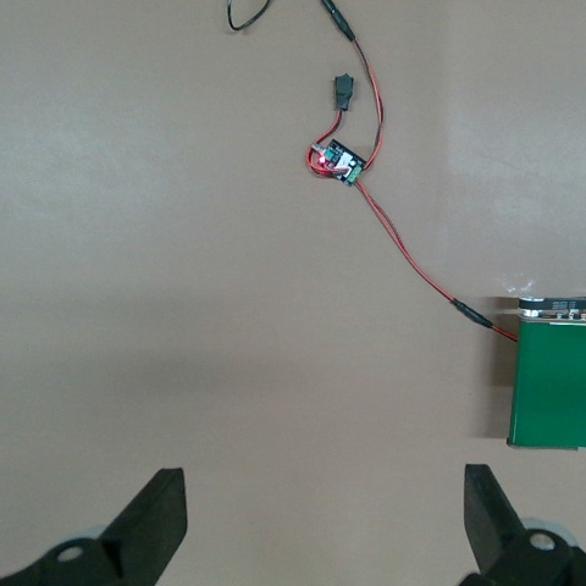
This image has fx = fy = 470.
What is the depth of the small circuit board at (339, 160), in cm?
53.7
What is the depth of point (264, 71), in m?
0.55
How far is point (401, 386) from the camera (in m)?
0.61
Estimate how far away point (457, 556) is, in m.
0.65
